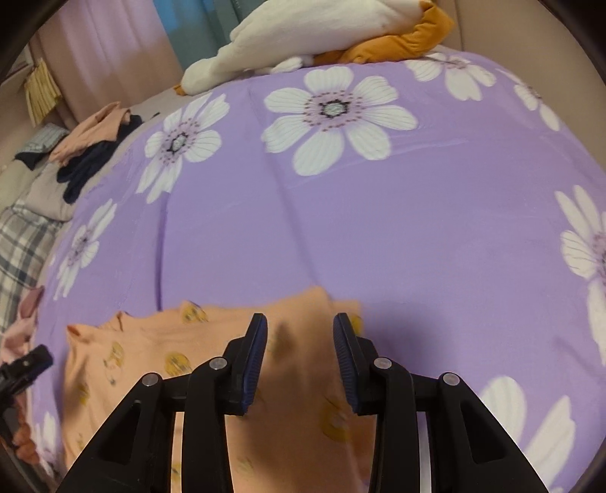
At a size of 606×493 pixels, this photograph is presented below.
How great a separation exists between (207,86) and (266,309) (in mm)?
711

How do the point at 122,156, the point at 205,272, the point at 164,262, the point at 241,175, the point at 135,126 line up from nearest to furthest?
the point at 205,272 → the point at 164,262 → the point at 241,175 → the point at 122,156 → the point at 135,126

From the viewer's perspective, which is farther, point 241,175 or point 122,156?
point 122,156

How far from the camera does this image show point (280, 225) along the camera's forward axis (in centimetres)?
21.7

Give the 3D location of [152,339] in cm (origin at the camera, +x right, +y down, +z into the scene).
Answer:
(-13.9, 7.3, 17.6)

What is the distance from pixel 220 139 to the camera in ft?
1.074

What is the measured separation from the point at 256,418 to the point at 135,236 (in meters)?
0.306

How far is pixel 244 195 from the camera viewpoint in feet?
0.834

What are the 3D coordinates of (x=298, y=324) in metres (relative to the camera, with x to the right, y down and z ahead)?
(-0.002, 0.043, 0.152)

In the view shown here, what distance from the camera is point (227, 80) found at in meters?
0.511

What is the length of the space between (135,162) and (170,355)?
471 millimetres

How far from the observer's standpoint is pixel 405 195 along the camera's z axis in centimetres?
20.4

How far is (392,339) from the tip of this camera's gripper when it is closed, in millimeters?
61

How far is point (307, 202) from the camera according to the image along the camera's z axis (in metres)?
0.226

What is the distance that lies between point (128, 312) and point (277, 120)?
33.1 cm

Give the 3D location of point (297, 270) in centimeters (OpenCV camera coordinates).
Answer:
(-0.4, 0.8, 18.6)

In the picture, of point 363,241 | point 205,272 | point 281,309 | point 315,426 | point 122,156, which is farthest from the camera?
point 122,156

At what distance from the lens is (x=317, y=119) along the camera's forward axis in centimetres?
29.2

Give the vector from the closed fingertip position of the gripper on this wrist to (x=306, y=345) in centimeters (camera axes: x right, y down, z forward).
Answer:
(0.2, 1.7, 1.2)

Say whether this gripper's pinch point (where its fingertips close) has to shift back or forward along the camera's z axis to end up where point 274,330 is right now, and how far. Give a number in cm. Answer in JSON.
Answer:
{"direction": "forward", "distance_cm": 2.6}

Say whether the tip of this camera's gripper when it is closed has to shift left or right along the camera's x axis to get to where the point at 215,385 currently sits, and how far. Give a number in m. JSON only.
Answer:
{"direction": "left", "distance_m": 0.030}

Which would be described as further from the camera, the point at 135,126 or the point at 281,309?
the point at 135,126

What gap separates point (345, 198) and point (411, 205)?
6.3 cm

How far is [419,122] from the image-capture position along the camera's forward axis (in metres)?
0.260

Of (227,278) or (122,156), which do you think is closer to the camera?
(227,278)

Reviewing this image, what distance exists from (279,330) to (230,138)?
0.307 meters

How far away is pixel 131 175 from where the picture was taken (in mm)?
398
